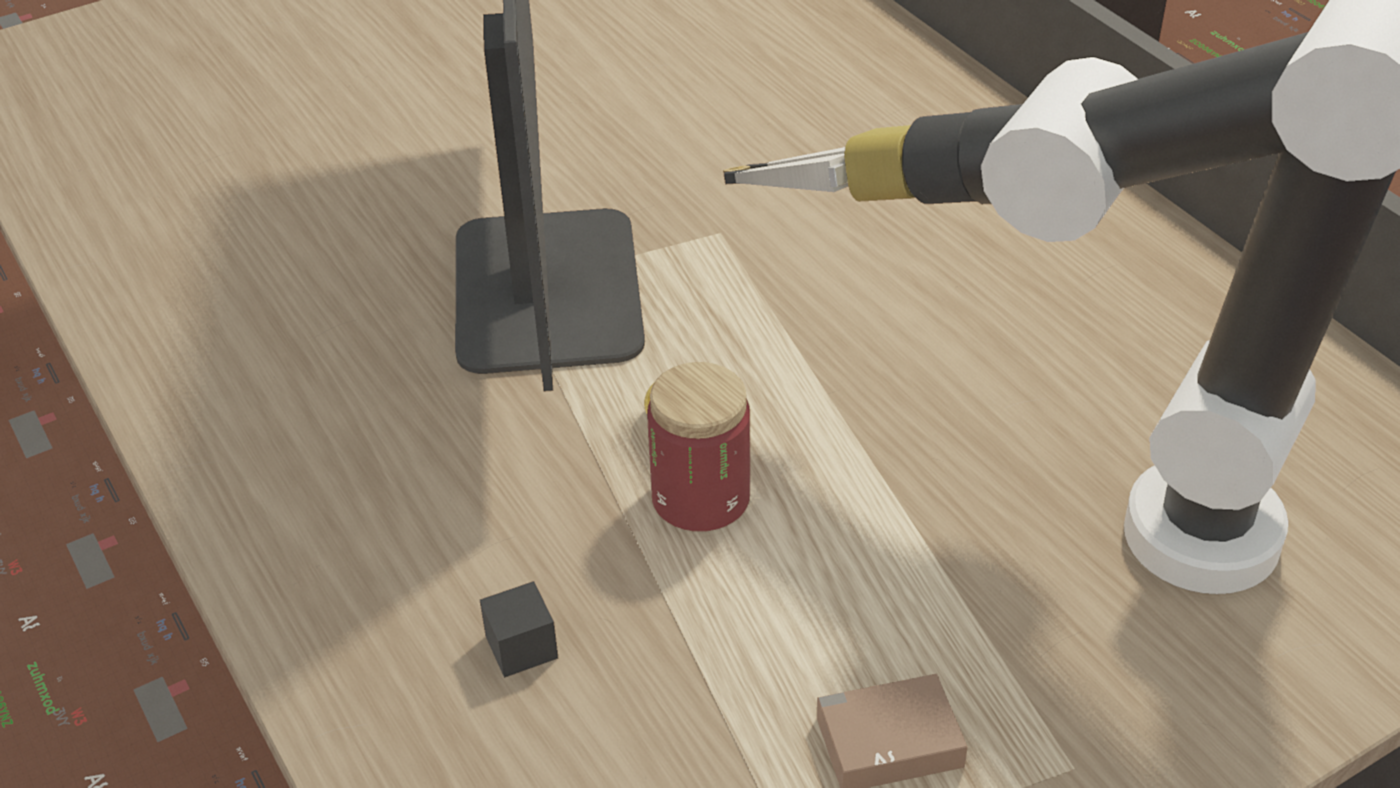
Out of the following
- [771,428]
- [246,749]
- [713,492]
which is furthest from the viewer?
[246,749]

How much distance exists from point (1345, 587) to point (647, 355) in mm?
612

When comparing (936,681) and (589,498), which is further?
(589,498)

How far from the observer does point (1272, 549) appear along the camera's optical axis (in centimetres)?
130.4

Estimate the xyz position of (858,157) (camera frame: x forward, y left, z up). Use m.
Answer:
(1.278, -0.119, 0.177)

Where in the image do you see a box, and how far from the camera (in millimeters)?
(891, 732), 1196 millimeters

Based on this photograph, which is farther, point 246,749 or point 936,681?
point 246,749

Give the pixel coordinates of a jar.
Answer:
(699, 446)

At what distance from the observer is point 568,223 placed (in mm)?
1654

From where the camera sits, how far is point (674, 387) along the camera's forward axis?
1319 millimetres

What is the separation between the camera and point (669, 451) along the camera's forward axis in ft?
4.303

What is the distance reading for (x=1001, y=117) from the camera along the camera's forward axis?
1.213 metres

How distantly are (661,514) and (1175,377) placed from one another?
47.7cm

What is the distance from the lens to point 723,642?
4.230 ft

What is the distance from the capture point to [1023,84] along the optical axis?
1.815 metres

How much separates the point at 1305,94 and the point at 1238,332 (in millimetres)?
207

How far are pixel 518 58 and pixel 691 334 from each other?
45.5 centimetres

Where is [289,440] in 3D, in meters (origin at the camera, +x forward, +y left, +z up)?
(1.459, 0.351, -0.040)

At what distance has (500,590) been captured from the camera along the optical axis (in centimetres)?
133.3
